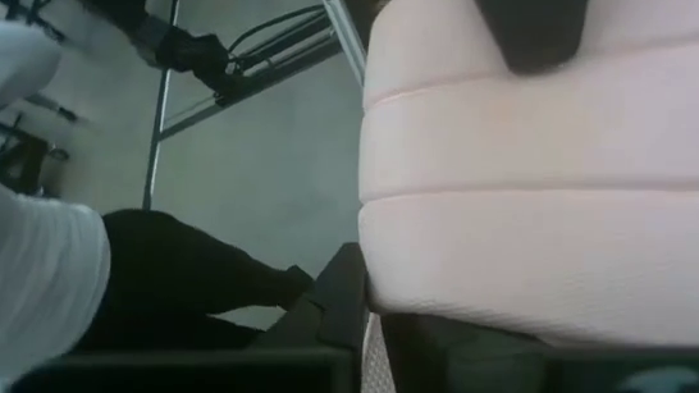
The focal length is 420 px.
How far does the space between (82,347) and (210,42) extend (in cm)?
47.0

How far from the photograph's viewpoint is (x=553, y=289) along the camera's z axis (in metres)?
0.062

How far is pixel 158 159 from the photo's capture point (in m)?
2.320

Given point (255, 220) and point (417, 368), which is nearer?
point (417, 368)

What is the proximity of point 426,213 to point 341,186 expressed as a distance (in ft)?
4.777

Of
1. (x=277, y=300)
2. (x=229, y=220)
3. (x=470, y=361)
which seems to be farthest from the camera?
(x=229, y=220)

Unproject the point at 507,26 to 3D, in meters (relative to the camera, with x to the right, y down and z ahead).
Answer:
(0.026, -0.028, 0.068)

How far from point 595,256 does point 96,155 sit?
3.386m

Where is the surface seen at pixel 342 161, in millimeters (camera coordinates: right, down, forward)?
(-29, -130, 1568)

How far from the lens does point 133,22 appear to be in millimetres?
513

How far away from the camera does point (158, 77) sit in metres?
2.786

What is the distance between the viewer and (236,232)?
5.790 ft

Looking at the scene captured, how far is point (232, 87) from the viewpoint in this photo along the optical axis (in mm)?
637

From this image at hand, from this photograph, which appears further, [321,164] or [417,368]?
[321,164]

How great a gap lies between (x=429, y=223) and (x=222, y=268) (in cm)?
78.7

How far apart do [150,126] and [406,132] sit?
9.467ft

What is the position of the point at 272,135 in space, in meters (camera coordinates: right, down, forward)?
(-0.347, -0.273, 1.842)

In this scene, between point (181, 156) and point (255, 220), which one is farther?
point (181, 156)

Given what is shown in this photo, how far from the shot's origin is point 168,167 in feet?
7.363

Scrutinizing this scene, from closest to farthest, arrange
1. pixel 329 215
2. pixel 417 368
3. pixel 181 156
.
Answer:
pixel 417 368, pixel 329 215, pixel 181 156

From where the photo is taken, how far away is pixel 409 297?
0.256ft

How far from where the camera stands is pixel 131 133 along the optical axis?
2.728 meters

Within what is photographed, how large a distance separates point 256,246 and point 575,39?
167.1 cm
